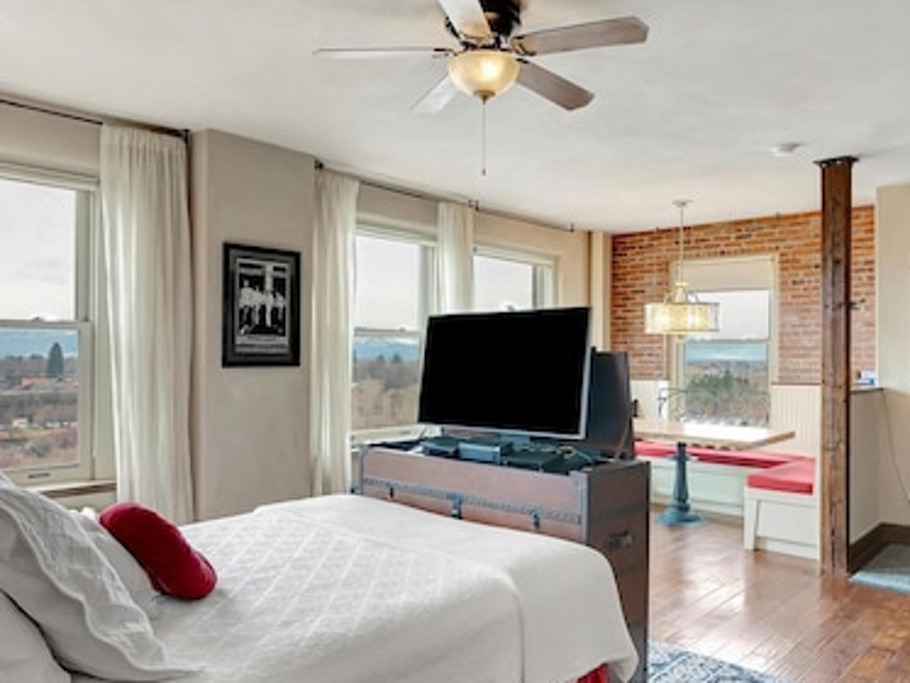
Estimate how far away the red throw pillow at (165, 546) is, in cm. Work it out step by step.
Endpoints: (116, 503), (203, 599)
Actual span ≈ 33.5 cm
Span in pixels = sqrt((203 - 116)^2 + (599 - 503)^2) = 130 px
Focal length ≈ 740 px
Depth = focal length * actual span / span in pixels = 740 * 33.5 / 130 = 190.7 cm
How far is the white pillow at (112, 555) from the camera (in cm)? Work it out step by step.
Endpoints: (83, 507), (157, 614)
Actual span ≈ 32.0 cm
Span in pixels = sqrt((157 - 83)^2 + (614 - 507)^2) = 130 px
Depth = focal length * actual span / span in pixels = 740 * 32.0 / 130 = 182.2 cm
